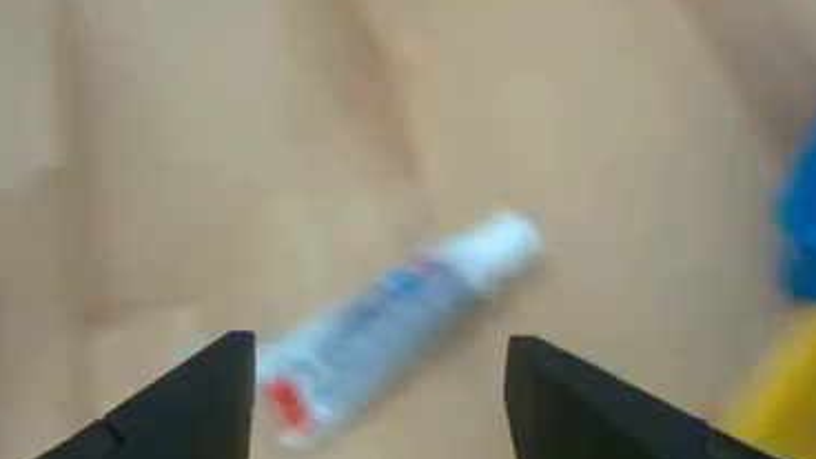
**Does nudging the white cap seen at (497, 247) on its left side, as the camera sees it, move it farther or closer, relative to the toothpaste tube?**
Farther.

**Starting at the toothpaste tube and applying the offset to the white cap seen at (497, 247) twice, on which side of the white cap seen at (497, 247) do you land, right or left?**
Right.

**If y counts upward from the bottom of the image, does min(y of the toothpaste tube, y of the white cap seen at (497, 247)) equal the y of the toothpaste tube?**
Yes.

